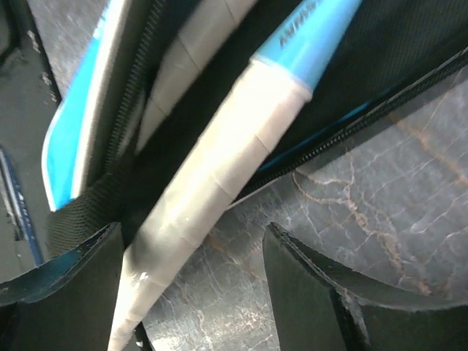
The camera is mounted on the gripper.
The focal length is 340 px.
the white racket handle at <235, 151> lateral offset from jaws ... 16 mm right
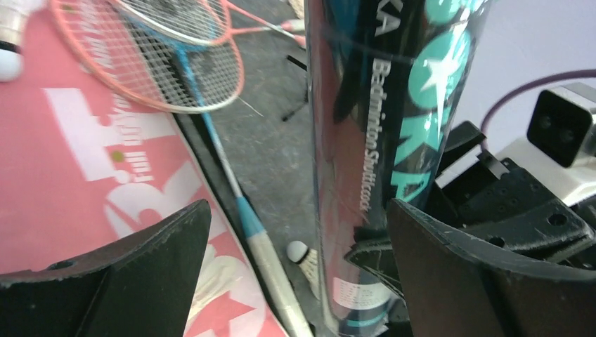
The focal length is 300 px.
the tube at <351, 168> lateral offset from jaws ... 24 mm right
